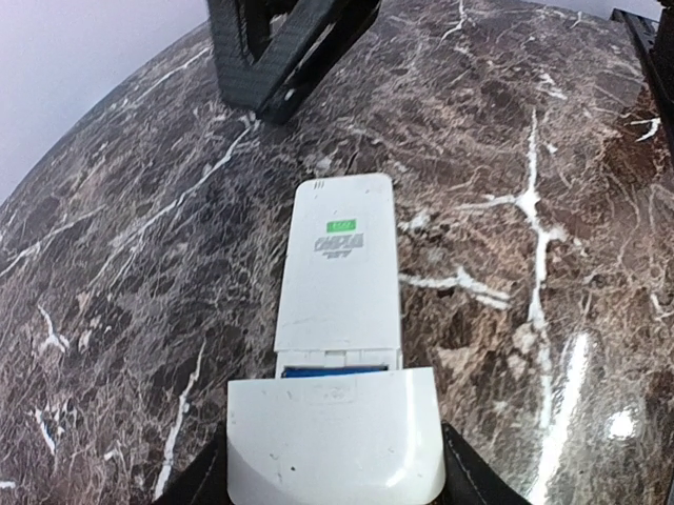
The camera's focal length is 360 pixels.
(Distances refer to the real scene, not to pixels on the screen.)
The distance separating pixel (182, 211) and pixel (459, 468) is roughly 23.3 centimeters.
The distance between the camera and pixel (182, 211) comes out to 24.4 centimeters.
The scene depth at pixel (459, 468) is 7.4 centimeters.
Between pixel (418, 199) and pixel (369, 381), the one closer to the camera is pixel (369, 381).
